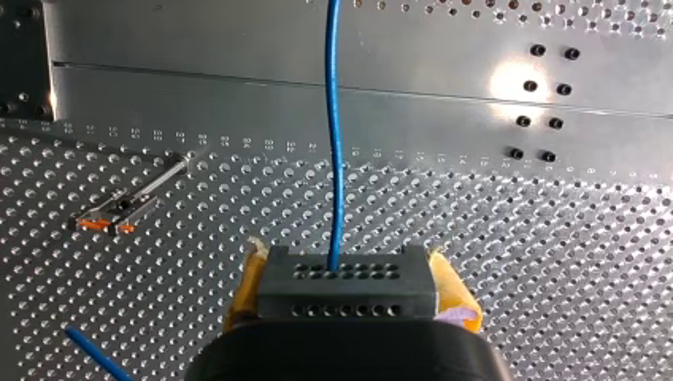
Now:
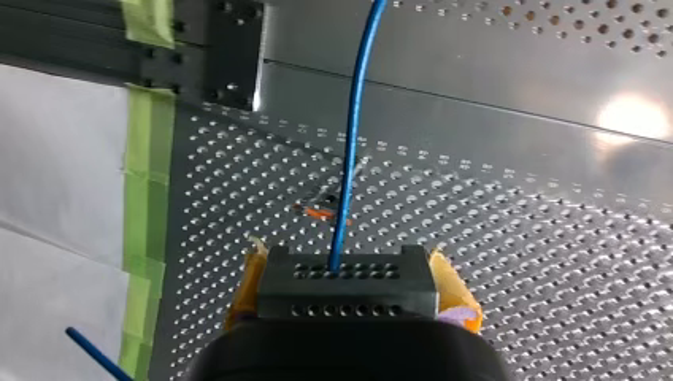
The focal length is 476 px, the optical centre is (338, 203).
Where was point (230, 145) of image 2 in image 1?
[37, 161]
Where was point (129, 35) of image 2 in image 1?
out of view
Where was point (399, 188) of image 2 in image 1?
[230, 180]
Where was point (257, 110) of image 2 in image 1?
[59, 118]
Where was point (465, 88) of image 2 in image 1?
[274, 69]
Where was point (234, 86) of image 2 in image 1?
[25, 96]
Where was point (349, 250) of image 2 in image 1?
[193, 252]
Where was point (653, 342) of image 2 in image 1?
[496, 289]
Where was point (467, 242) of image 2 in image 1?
[309, 224]
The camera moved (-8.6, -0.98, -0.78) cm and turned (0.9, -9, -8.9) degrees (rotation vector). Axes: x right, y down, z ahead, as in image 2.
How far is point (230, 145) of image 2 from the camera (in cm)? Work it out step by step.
In image 1: (37, 161)
Lens distortion: small
Corrected for the turn = (37, 161) rotated by (-0.9, 9, 8.9) degrees = (142, 135)
Shift in x = 142 − 230 = -88 px
Pixels from centre = 142 − 338 = -196 px
Depth = (focal length × move right − pixels from centre × move ahead) ÷ shift = (476 × (-8.6) − (-196) × (-0.78)) ÷ (-88) = (-4093.6 − 152.88) ÷ (-88) = -4246.48 ÷ (-88) = 48.3 cm
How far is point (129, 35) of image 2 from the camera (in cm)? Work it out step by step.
In image 1: out of view, so can't triangulate
Estimated depth ≈ 47.4 cm
